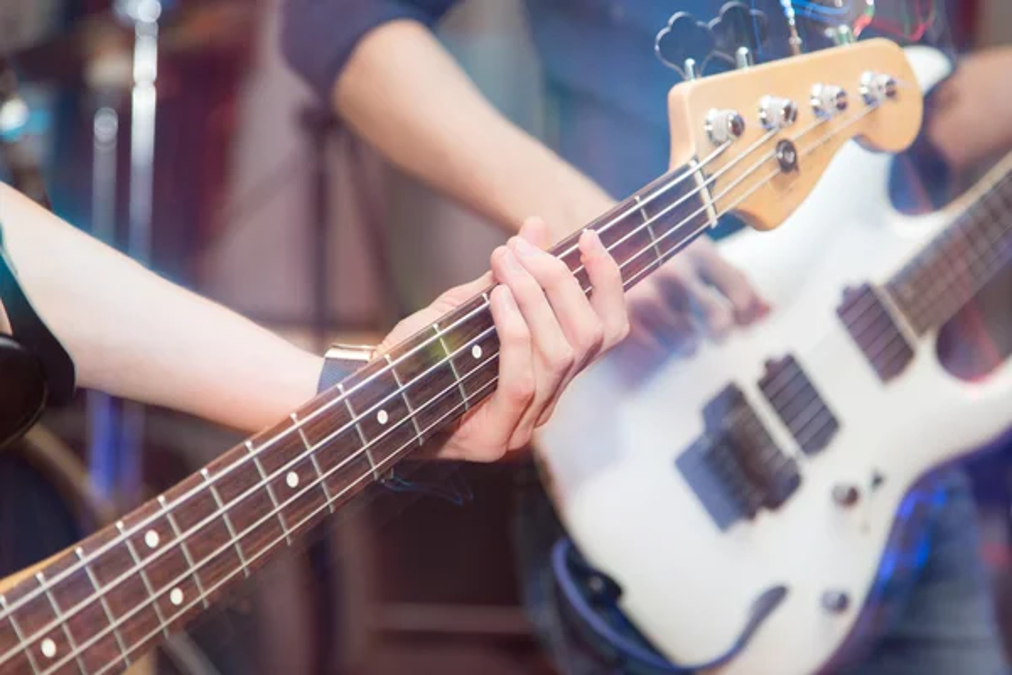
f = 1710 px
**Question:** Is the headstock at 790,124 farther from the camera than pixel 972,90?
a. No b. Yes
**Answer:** a. No

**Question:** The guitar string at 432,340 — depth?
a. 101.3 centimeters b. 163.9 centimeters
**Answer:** a. 101.3 centimeters

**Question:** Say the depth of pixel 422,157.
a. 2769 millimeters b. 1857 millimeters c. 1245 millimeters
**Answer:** c. 1245 millimeters

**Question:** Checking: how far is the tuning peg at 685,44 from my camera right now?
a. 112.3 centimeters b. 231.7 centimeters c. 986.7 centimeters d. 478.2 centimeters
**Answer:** a. 112.3 centimeters

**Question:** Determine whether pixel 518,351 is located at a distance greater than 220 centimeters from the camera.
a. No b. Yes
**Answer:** a. No

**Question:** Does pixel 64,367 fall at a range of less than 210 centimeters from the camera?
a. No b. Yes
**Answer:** b. Yes

